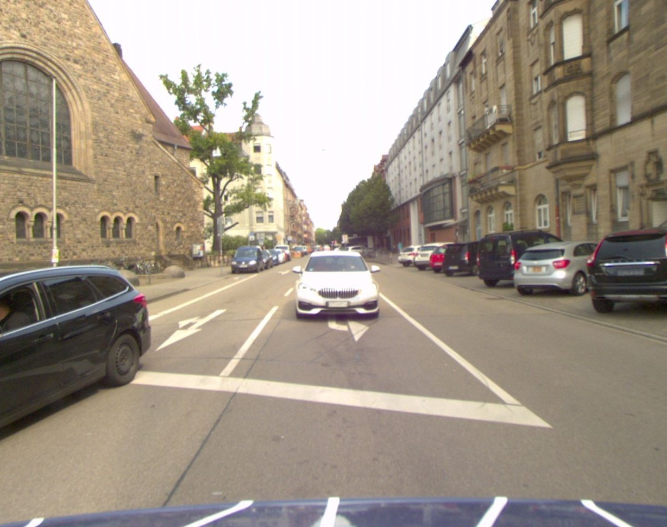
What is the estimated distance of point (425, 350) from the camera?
7.95 meters

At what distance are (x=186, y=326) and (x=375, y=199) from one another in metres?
59.0

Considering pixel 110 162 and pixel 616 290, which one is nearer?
pixel 616 290

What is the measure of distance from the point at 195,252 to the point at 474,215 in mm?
22340

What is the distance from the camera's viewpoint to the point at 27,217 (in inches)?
1032

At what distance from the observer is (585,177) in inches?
862

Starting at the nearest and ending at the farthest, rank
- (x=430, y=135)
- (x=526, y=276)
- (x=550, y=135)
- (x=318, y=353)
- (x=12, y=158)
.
(x=318, y=353) < (x=526, y=276) < (x=550, y=135) < (x=12, y=158) < (x=430, y=135)

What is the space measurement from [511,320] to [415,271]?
18019 mm

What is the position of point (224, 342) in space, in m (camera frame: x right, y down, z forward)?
(-1.96, 1.43, 8.99)

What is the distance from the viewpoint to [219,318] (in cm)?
1224

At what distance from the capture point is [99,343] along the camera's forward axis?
18.2ft

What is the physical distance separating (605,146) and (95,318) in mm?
21083

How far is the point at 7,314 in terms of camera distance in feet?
16.3

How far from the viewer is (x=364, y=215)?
232ft

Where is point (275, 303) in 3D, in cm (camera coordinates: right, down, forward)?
(-169, 118, 1461)

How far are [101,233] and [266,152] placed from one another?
4704cm

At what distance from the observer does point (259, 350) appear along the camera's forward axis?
8232mm

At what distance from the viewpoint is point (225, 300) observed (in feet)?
54.6

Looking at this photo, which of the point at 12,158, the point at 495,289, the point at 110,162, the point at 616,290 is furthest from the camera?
the point at 110,162

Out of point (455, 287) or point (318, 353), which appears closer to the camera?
point (318, 353)

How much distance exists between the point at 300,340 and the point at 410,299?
23.1 feet

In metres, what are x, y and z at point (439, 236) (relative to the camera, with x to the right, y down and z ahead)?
(11.21, -2.82, 51.88)
